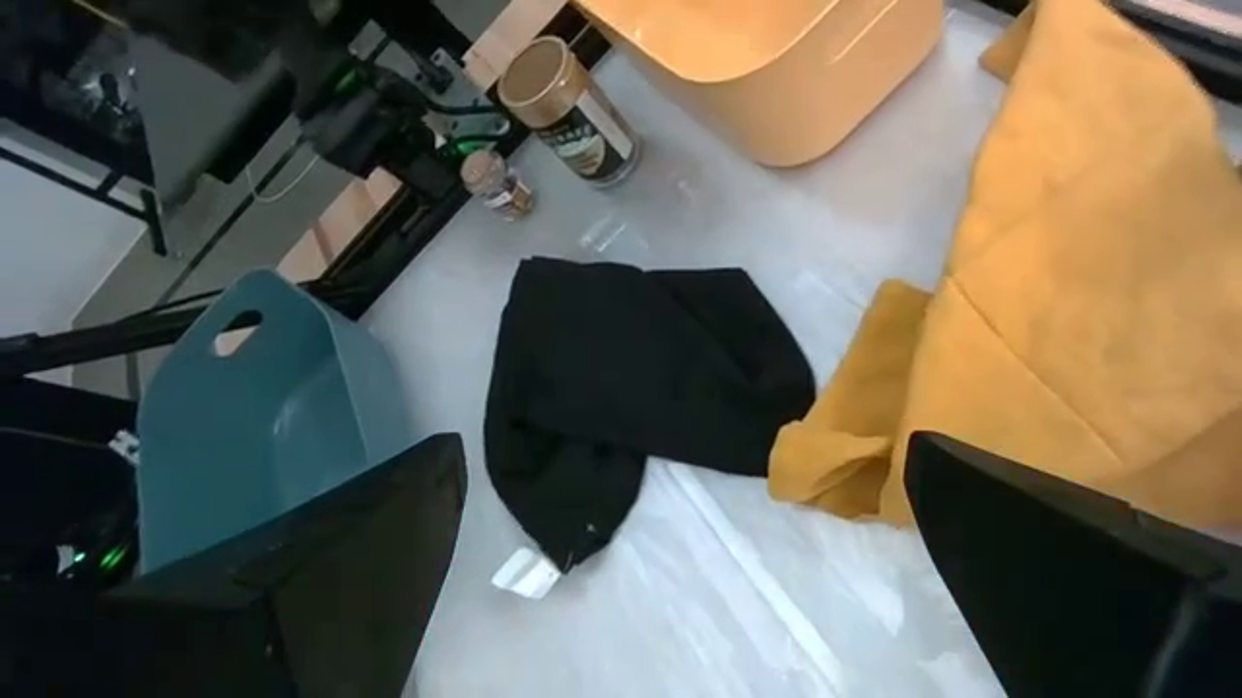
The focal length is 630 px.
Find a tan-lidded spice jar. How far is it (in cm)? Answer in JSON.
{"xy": [554, 97], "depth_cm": 42.9}
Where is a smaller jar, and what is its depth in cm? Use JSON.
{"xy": [493, 183], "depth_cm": 52.1}
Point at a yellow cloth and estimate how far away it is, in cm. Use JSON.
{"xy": [1062, 359], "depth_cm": 28.3}
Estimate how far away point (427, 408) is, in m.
0.538
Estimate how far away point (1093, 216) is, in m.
0.298
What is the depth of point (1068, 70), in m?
0.338
